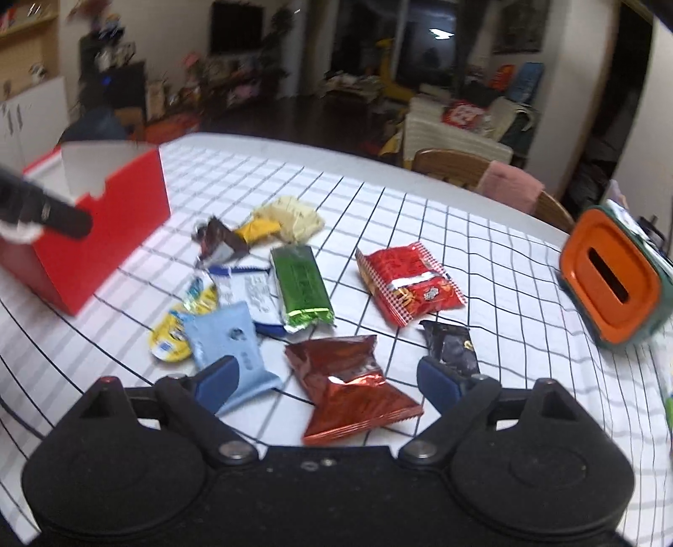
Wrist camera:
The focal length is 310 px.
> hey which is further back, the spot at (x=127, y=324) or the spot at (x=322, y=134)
The spot at (x=322, y=134).
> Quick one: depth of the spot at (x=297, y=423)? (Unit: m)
Approx. 0.228 meters.
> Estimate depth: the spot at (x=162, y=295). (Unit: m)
Approx. 0.301 meters.
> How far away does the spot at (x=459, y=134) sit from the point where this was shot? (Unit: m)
Approx. 1.621 meters.
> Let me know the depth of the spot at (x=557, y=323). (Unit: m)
Approx. 0.333 meters.
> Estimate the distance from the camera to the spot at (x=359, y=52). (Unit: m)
Approx. 3.785 meters.
